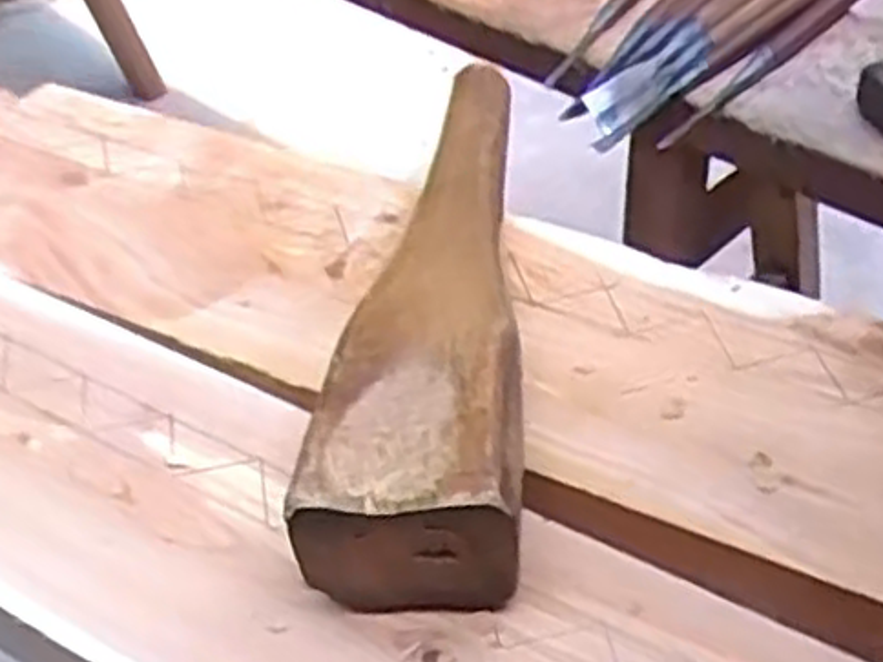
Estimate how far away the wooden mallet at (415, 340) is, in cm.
42.9
